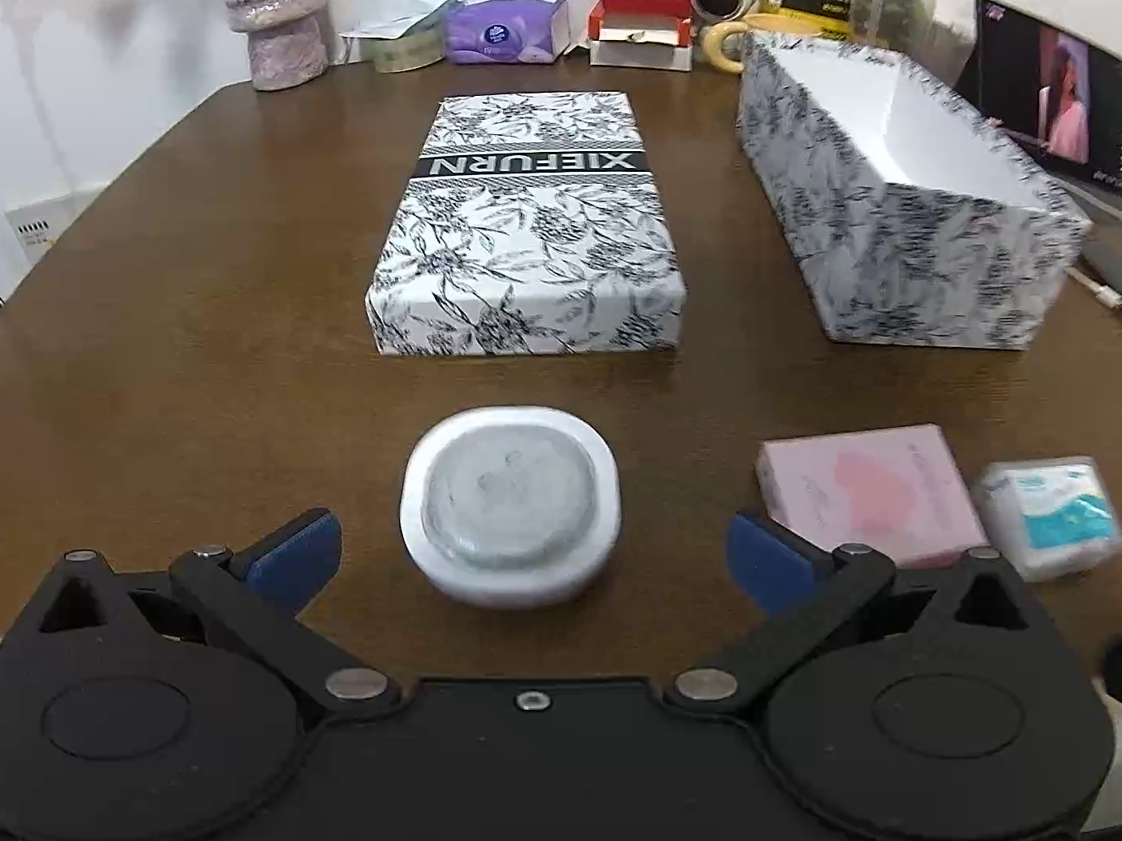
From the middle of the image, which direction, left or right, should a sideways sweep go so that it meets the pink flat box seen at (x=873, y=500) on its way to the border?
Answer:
right
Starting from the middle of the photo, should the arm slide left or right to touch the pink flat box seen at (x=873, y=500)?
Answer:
right
